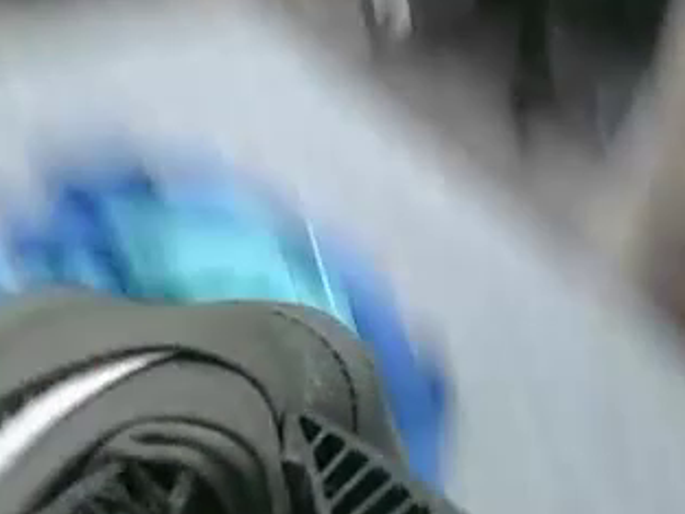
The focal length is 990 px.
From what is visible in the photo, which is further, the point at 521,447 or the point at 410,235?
the point at 410,235

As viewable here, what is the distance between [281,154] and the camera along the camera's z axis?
552 mm

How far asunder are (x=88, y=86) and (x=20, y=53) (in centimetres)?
4.8

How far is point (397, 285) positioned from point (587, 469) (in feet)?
0.416

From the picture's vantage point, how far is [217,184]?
0.530 m

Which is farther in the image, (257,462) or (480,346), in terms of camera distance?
(480,346)

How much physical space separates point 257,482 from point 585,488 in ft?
1.108

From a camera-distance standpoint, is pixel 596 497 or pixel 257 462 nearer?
pixel 257 462

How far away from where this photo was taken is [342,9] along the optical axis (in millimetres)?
2008

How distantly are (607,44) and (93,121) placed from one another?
5.382 ft

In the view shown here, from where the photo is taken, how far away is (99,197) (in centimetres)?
50.9

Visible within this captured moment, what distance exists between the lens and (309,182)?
0.539 m

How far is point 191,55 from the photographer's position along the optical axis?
0.598m

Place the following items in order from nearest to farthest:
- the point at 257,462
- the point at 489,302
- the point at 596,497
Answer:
1. the point at 257,462
2. the point at 596,497
3. the point at 489,302

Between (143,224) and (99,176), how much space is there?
0.128 feet

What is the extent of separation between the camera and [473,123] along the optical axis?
1.833 meters

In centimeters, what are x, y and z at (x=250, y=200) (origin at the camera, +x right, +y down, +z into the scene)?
(-4.9, -3.0, 52.4)

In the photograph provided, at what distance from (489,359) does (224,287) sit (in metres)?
0.132

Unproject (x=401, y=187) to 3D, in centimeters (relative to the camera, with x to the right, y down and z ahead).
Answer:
(3.2, -3.9, 54.6)

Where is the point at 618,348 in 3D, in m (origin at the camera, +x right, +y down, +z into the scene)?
(0.134, 0.045, 0.485)

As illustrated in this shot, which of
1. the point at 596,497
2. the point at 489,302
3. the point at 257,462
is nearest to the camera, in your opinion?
the point at 257,462

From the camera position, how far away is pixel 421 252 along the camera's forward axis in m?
0.514

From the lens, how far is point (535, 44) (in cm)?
194.7
